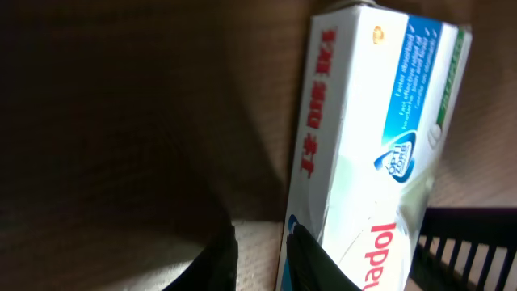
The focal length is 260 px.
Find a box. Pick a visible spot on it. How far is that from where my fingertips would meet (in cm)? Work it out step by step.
Where the fingertips would meet: pixel (258, 239), depth: about 9.5 cm
Box: pixel (386, 55), depth: about 7.4 cm
Ahead = object depth - fingertip depth = 7.4 - 9.5 = -2.1 cm
Right of the fingertips: about 3.7 cm
Down from the fingertips: about -5.9 cm
Straight-line distance = sqrt(ahead^2 + right^2 + down^2) = sqrt((-2.1)^2 + 3.7^2 + (-5.9)^2) = 7.3 cm
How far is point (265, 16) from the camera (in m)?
0.08
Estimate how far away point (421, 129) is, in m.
0.09
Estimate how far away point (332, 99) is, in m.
0.08
